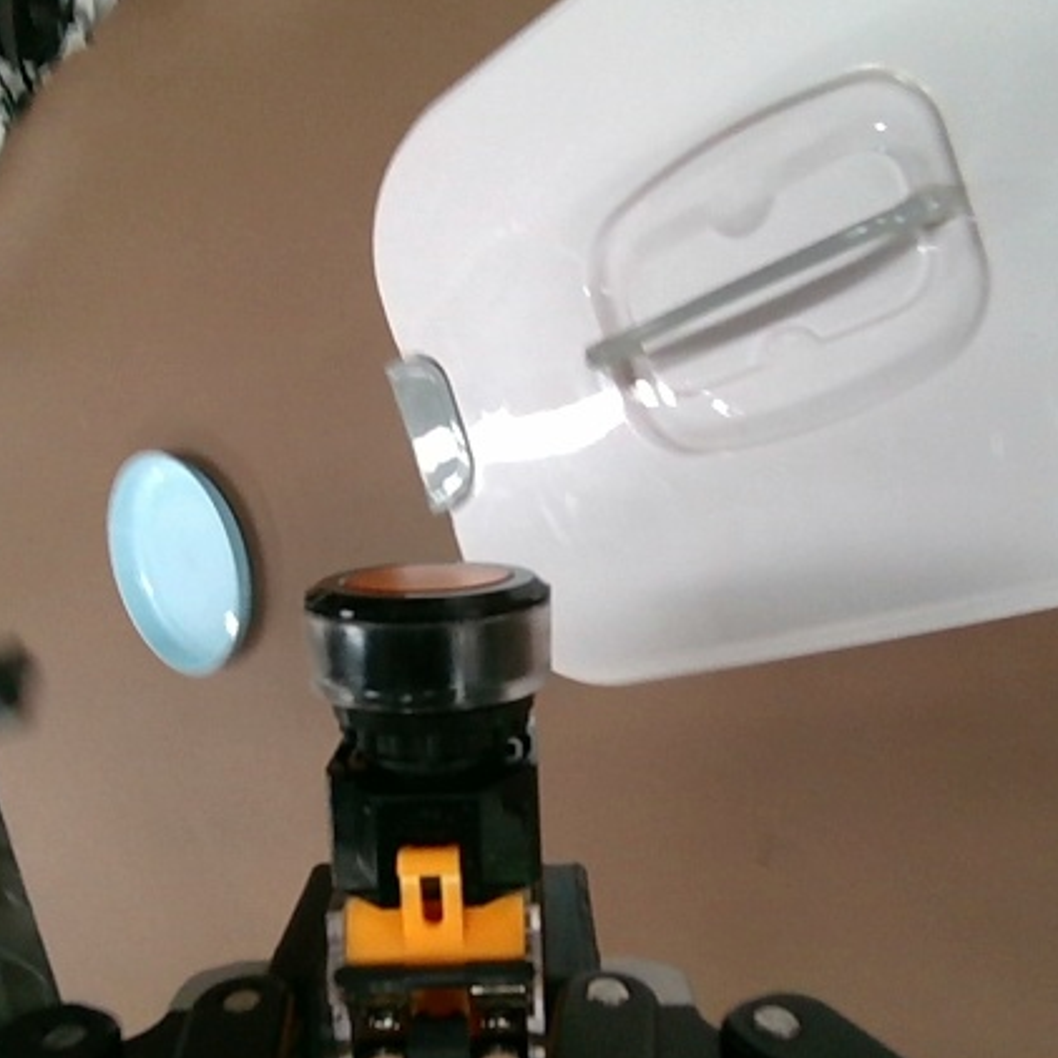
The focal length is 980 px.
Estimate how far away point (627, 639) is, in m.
0.379
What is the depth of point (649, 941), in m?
0.593
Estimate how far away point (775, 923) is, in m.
0.535
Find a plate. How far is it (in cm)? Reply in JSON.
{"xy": [179, 551], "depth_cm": 82.2}
